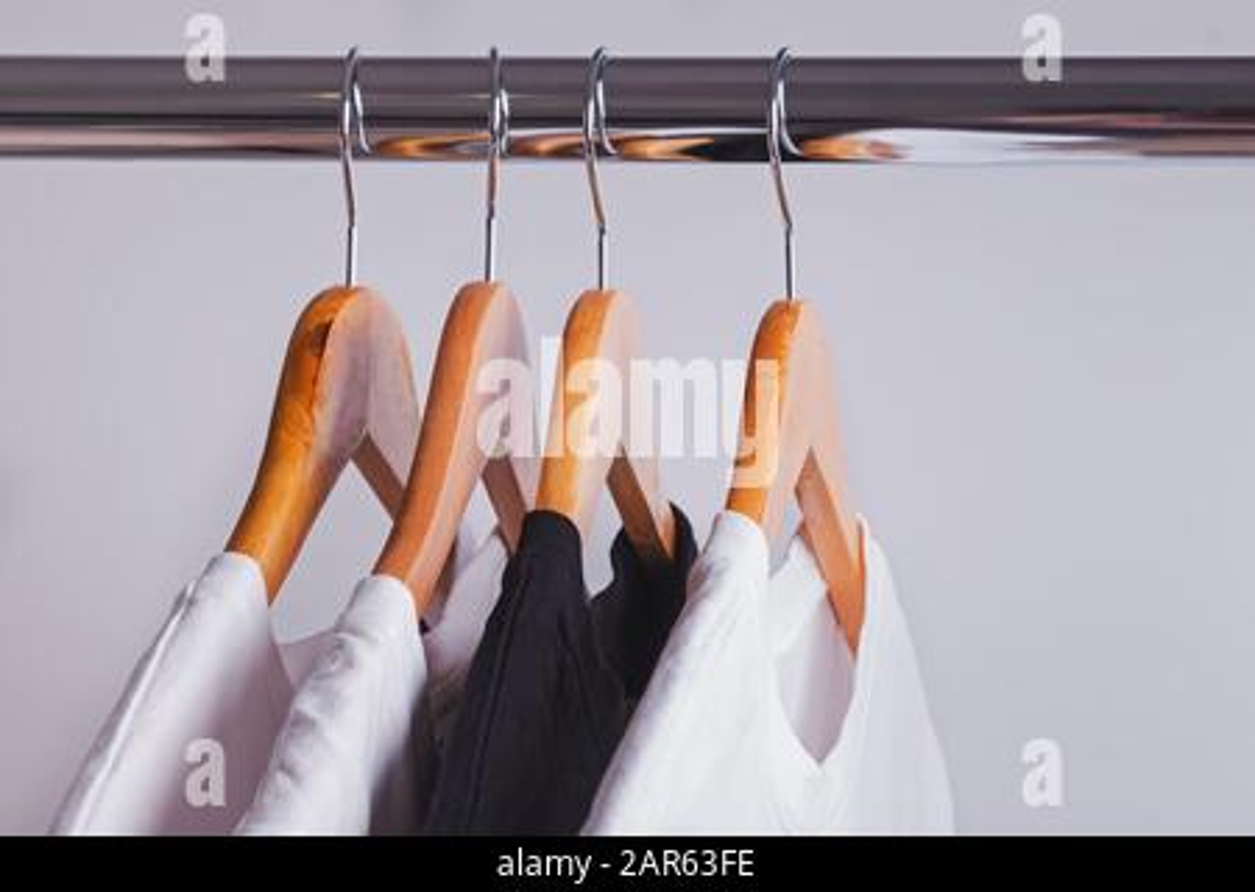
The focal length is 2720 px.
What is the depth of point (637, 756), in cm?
78.3
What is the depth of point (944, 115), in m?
0.897
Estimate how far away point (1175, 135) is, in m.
0.893
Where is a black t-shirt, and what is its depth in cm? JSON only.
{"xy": [553, 684], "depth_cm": 82.6}
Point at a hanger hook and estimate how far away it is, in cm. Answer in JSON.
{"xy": [776, 157], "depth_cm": 90.8}
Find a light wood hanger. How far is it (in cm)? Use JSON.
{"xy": [799, 419], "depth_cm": 91.5}
